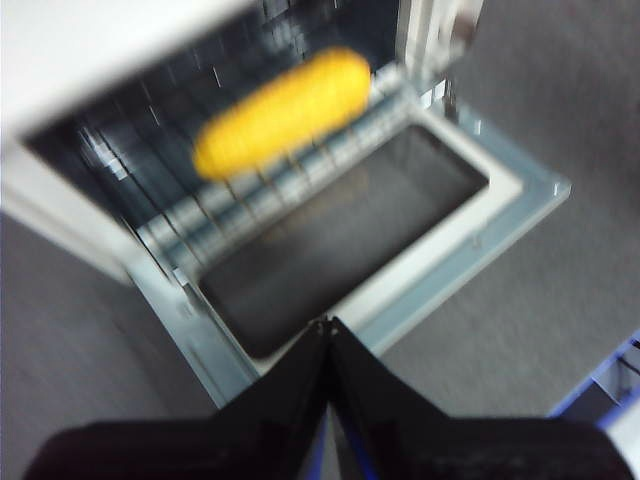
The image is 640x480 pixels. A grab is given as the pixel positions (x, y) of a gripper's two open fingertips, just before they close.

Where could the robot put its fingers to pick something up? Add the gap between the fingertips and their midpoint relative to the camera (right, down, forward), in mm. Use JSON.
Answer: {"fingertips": [[432, 219], [525, 258]], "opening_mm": 75, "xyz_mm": [117, -2, 354]}

